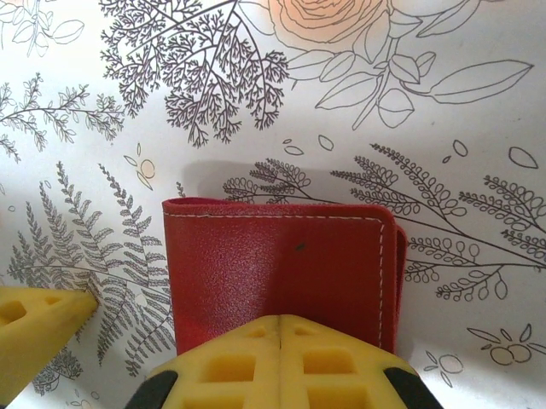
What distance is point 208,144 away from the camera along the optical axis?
0.376 ft

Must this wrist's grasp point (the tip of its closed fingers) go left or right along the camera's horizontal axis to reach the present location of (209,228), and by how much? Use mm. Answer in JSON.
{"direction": "left", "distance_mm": 21}

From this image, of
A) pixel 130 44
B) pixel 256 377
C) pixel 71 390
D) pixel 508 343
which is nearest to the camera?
pixel 256 377

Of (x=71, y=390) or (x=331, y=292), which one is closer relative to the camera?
(x=331, y=292)

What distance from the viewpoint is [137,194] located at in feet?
0.439

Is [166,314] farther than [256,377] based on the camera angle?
Yes

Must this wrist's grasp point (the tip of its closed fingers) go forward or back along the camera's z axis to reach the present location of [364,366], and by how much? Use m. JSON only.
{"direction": "back", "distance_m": 0.030}

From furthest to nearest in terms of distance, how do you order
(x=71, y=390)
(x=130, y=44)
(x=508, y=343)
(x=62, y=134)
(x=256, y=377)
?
(x=71, y=390) > (x=62, y=134) > (x=130, y=44) > (x=508, y=343) > (x=256, y=377)

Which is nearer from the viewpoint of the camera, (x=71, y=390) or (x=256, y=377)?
(x=256, y=377)

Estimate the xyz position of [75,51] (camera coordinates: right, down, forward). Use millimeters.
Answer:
(-83, -63, 136)

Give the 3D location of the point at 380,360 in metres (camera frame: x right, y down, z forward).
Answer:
(0.021, 0.031, 0.065)

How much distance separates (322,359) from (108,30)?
13.6 centimetres

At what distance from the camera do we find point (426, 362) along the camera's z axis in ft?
0.310

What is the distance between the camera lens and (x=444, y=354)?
0.092 meters

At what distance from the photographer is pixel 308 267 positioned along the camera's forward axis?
0.091 meters

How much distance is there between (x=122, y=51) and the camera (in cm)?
12.5

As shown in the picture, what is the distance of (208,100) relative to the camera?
11.2 centimetres

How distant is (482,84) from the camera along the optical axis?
0.078 m

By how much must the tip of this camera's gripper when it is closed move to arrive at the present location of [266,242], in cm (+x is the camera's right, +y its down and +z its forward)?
(-0.4, -2.5, 0.0)

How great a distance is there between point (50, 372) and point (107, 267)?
9.6cm

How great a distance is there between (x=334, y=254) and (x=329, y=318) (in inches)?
0.74

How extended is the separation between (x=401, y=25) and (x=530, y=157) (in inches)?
1.73

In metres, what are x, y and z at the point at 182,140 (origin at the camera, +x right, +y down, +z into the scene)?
(-0.033, -0.023, 0.119)

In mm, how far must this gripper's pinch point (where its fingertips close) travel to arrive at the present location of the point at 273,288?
12

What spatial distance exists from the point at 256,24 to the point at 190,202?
0.060 meters

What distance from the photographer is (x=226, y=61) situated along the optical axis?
10.6 centimetres
